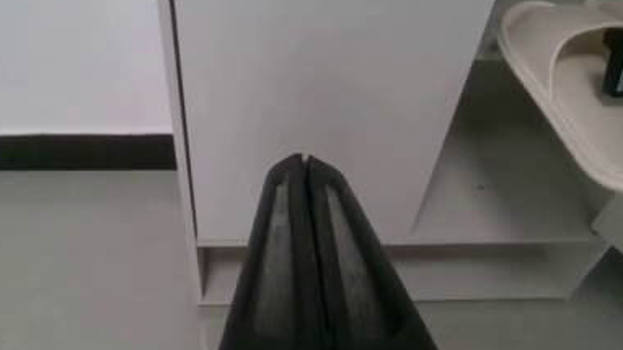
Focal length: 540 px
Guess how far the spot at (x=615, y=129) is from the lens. 323 mm
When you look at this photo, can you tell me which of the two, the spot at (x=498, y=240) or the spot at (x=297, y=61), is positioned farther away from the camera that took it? the spot at (x=498, y=240)
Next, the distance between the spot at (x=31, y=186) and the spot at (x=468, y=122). 491 mm
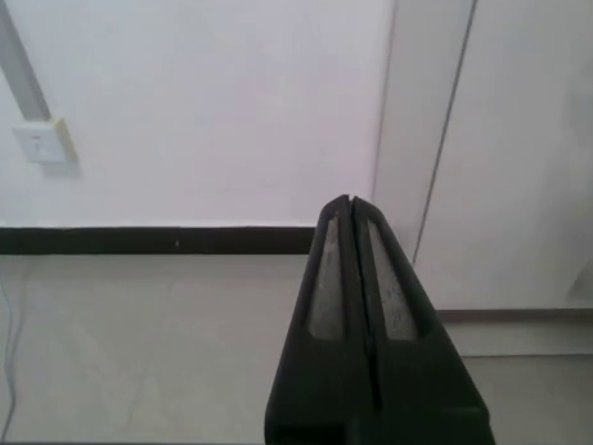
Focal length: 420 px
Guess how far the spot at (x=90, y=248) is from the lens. 638 mm
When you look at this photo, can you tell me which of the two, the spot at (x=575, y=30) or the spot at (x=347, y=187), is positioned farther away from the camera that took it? the spot at (x=347, y=187)
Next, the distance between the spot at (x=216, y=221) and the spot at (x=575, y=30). 481 mm
